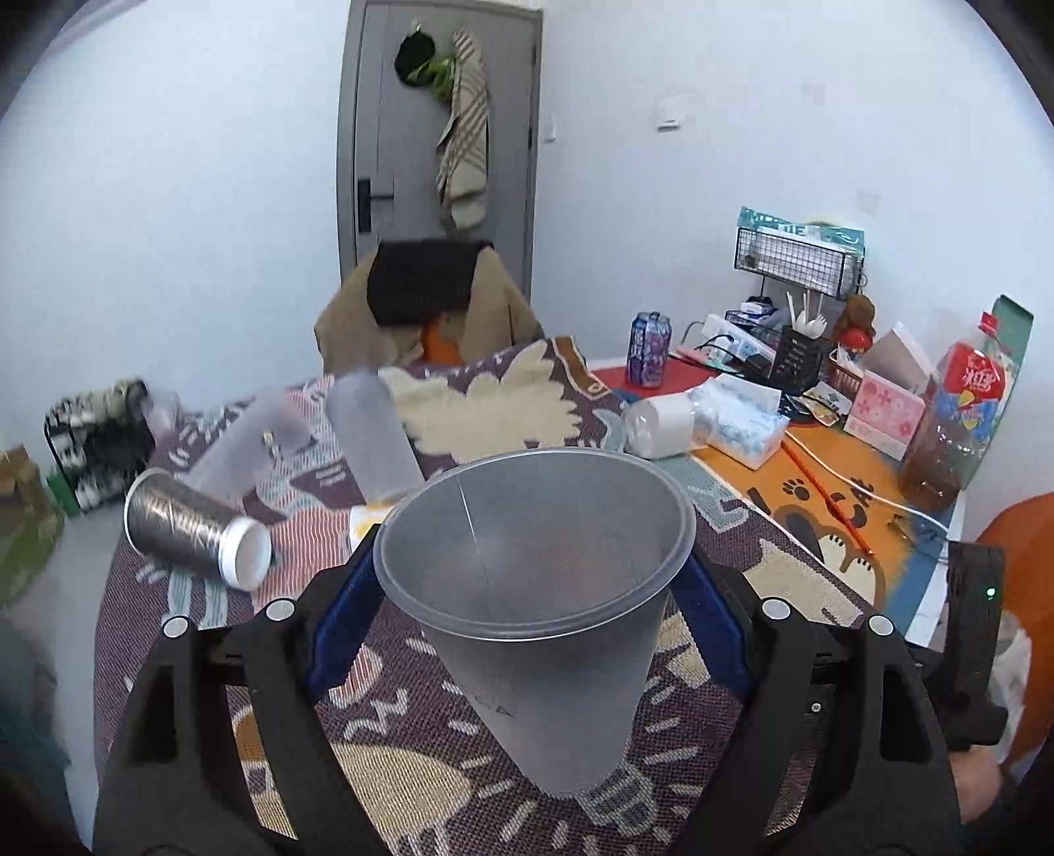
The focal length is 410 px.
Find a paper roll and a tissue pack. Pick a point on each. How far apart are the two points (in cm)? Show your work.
Paper roll: at (659, 422), depth ≈ 42.4 cm
Tissue pack: at (742, 422), depth ≈ 45.3 cm
Offset across the image ≈ 12.3 cm
Depth offset = 45.3 - 42.4 = 2.9 cm
Total distance = √(offset across the image² + depth offset²) = √(12.3² + 2.9²) = 12.6 cm
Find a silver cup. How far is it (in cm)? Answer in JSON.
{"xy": [192, 527], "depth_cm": 23.3}
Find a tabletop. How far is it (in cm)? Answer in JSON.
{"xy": [813, 518], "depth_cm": 37.5}
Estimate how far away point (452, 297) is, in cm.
96.3
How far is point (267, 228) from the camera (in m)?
1.236
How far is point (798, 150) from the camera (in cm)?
62.6
